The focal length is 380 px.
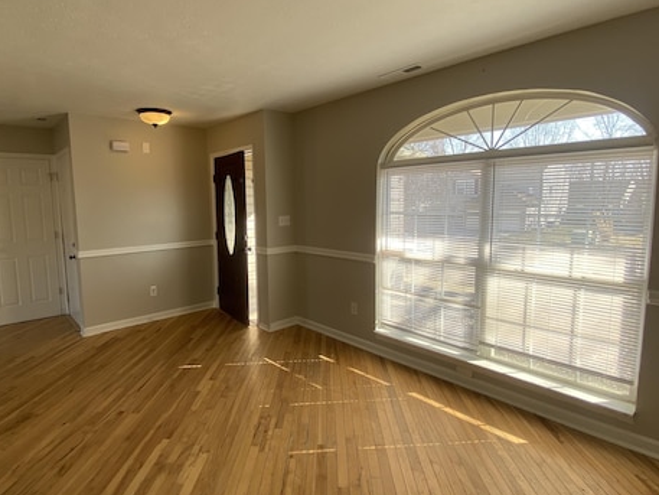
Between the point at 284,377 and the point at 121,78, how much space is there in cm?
276

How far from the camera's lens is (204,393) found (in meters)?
2.90

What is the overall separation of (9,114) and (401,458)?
15.8ft

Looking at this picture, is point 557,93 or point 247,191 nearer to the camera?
point 557,93

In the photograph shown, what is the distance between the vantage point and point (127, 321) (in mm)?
4311

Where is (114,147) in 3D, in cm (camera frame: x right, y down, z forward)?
(-246, -113, 399)

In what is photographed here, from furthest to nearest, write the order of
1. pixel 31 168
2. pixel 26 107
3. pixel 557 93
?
pixel 31 168 > pixel 26 107 > pixel 557 93

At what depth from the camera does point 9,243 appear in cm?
420

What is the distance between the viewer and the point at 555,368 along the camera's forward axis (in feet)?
9.23

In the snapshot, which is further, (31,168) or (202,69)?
(31,168)

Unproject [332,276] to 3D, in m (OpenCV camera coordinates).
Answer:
(0.00, 0.31, 4.13)

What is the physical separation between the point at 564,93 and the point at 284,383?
9.33 feet

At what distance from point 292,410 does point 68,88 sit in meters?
3.15

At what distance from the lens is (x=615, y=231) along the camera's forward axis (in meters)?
2.51

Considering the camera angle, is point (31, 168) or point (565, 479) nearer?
point (565, 479)

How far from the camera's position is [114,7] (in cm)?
174

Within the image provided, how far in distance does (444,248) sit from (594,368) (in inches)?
47.6

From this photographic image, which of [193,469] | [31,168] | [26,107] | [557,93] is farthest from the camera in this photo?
[31,168]

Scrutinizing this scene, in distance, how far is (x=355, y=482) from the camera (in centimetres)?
207

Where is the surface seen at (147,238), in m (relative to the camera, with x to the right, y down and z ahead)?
(-2.27, -0.11, 4.43)

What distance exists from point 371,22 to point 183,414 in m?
2.80

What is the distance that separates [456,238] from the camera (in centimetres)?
317

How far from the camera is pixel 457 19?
7.22 ft
